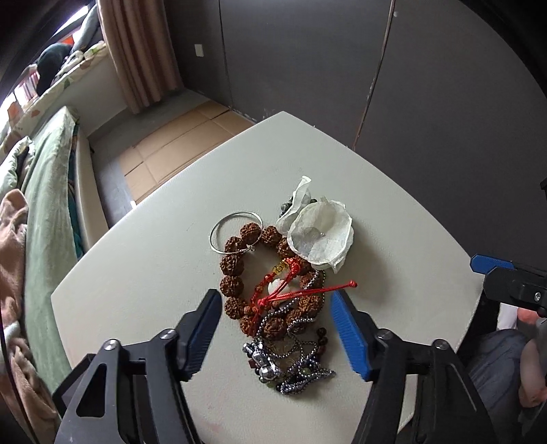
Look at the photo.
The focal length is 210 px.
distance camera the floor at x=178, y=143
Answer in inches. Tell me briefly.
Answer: It's roughly 35.1 inches from the lens.
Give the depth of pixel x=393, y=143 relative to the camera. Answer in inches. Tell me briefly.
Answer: Its depth is about 19.0 inches.
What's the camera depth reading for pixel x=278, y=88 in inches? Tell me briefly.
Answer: Around 25.9 inches.
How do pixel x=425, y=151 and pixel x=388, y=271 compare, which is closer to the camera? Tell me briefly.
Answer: Pixel x=388, y=271 is closer to the camera.
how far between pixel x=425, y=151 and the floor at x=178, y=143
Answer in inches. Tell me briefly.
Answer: Estimated: 40.3 inches.
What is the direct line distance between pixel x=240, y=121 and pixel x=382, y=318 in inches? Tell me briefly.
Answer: It comes to 41.8 inches.
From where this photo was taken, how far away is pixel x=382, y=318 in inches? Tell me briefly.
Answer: About 6.0 inches.
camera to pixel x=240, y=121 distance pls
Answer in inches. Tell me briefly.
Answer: 37.1 inches from the camera.
